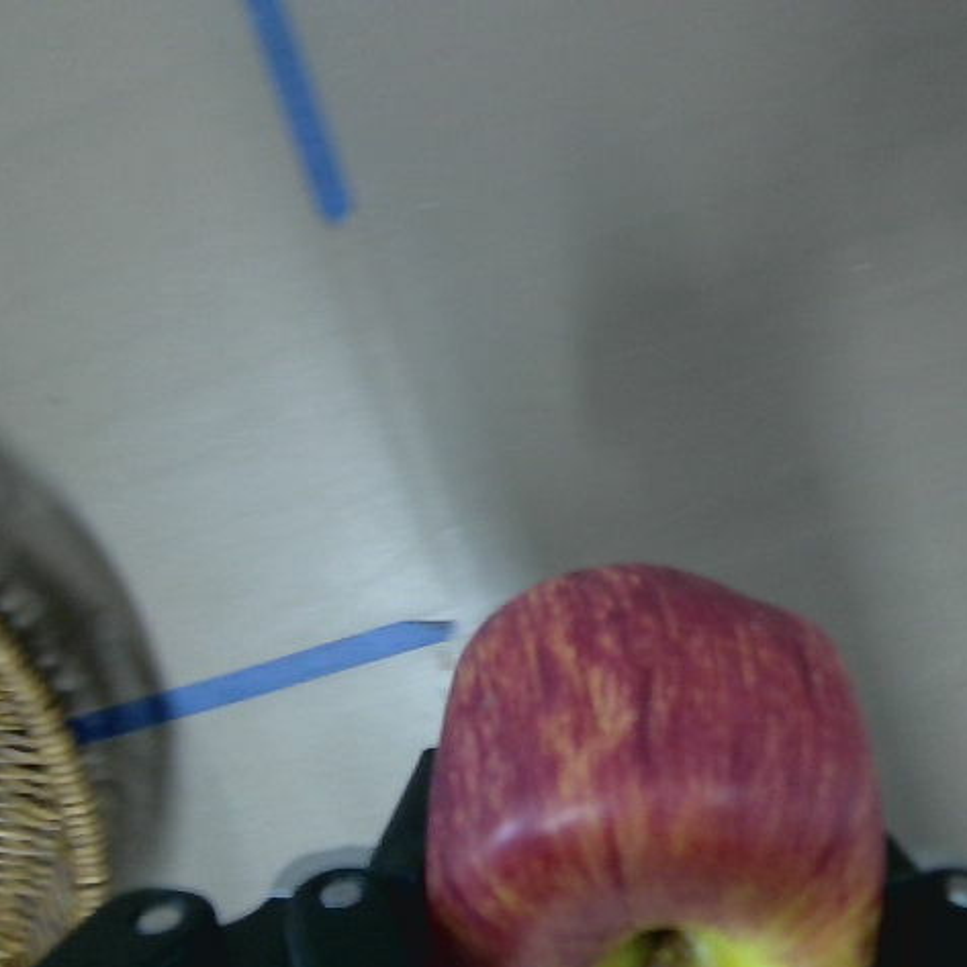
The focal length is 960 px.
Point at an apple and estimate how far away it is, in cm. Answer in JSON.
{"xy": [655, 792], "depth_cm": 10.5}
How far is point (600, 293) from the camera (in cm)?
26.1
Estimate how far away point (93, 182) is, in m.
0.264
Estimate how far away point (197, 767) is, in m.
0.313
